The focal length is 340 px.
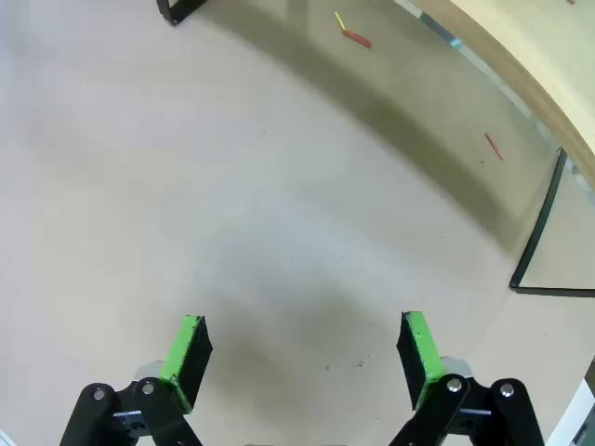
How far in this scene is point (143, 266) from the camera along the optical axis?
23.7cm

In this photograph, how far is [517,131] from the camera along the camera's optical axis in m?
0.29

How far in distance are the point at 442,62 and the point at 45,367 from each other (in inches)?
18.57

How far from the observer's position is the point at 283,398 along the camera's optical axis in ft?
0.79

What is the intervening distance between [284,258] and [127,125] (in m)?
0.17

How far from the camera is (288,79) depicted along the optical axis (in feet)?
0.86

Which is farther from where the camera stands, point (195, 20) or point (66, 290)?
point (195, 20)

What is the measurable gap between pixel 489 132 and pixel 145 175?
0.32 meters

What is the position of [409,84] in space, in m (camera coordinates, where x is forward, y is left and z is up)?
(0.277, -0.103, 0.133)

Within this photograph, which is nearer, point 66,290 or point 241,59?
point 66,290

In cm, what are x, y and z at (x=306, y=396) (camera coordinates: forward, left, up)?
(24.3, -0.7, -13.3)

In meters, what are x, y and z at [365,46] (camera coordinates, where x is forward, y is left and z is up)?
(0.276, -0.063, 0.168)

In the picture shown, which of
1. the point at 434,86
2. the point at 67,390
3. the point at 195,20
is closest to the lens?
the point at 67,390

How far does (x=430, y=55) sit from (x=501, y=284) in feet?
0.76

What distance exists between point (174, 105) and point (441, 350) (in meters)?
0.30

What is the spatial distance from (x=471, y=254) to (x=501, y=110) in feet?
0.52

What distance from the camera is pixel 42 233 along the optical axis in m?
0.23

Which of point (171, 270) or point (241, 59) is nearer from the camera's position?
point (171, 270)

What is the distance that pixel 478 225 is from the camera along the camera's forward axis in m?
0.27

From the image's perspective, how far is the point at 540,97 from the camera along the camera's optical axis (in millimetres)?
112

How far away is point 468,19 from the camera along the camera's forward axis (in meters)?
0.11

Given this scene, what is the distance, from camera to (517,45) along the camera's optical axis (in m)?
0.11

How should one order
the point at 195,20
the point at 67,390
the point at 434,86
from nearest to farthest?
the point at 67,390 < the point at 195,20 < the point at 434,86
